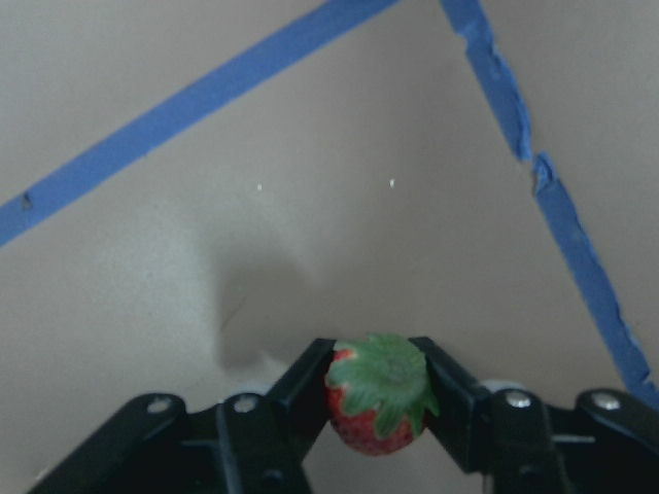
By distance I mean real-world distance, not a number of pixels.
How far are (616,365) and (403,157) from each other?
100 millimetres

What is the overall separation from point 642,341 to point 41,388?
0.197 metres

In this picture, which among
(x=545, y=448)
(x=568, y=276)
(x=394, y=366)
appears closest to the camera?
(x=545, y=448)

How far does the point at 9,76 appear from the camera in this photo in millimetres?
138

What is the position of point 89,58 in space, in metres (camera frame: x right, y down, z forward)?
(-0.071, -0.054, 0.138)

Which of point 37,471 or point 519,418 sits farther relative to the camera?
point 37,471

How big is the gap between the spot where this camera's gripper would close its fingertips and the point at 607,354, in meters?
0.078

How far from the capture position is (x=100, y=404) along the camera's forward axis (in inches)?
6.19

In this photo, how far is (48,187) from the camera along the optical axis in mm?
144

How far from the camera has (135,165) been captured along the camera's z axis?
0.144 metres

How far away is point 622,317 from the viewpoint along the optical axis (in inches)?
6.19

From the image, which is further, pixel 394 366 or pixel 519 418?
pixel 394 366

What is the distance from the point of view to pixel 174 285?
15.1cm

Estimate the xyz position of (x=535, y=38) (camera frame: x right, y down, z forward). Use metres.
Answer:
(0.058, -0.061, 0.141)

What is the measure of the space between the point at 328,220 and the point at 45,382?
10.6 centimetres

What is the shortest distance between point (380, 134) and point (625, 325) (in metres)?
0.102

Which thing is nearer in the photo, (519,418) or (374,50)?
(519,418)

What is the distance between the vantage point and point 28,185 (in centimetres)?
14.4

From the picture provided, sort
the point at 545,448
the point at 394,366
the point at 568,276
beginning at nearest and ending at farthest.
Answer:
1. the point at 545,448
2. the point at 394,366
3. the point at 568,276

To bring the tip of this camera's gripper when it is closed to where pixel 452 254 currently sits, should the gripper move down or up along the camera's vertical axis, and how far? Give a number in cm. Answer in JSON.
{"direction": "up", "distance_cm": 3.6}

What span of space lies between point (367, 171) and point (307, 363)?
0.059 m

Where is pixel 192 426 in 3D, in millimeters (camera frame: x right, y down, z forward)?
(-31, 39, 102)

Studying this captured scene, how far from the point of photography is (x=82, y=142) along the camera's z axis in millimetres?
142

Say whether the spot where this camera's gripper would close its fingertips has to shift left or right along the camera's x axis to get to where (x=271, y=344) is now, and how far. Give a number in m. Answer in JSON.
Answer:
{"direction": "left", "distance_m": 0.033}

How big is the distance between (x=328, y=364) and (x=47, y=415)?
0.097 metres

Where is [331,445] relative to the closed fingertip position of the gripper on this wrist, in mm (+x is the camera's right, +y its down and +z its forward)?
(-14, 29, 3)

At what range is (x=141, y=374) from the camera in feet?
0.510
